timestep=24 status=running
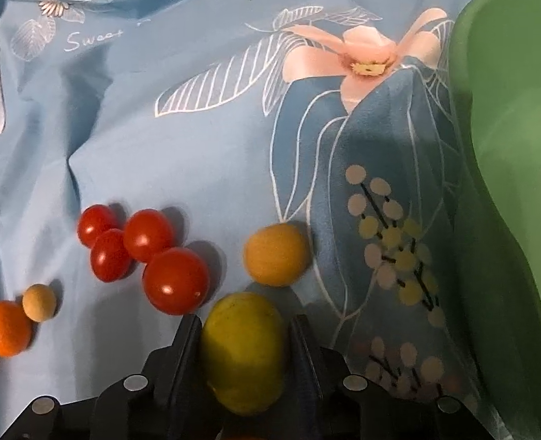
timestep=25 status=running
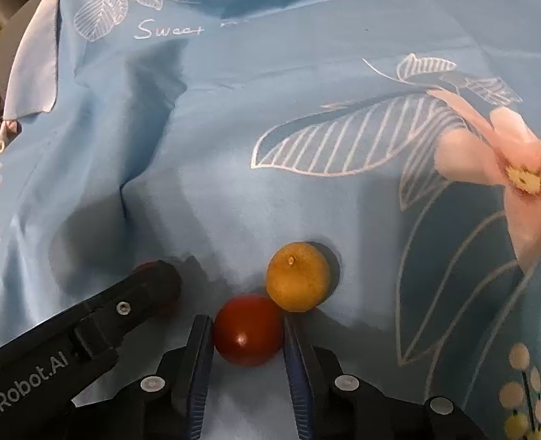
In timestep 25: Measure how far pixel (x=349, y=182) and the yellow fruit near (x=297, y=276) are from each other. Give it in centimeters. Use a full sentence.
The estimated distance from the yellow fruit near (x=297, y=276) to pixel (x=349, y=182) is 4.5 cm.
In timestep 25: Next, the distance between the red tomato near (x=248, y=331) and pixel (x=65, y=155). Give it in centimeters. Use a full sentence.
The direct distance between the red tomato near (x=248, y=331) and pixel (x=65, y=155) works out to 23.6 cm.
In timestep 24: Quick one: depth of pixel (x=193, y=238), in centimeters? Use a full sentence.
Pixel (x=193, y=238) appears at a camera distance of 15.9 cm.
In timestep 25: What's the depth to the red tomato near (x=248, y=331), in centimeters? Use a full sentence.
Looking through the camera, the red tomato near (x=248, y=331) is about 11.1 cm away.
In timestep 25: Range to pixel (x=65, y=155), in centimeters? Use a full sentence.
The distance from the camera to pixel (x=65, y=155) comes out to 23.7 cm.
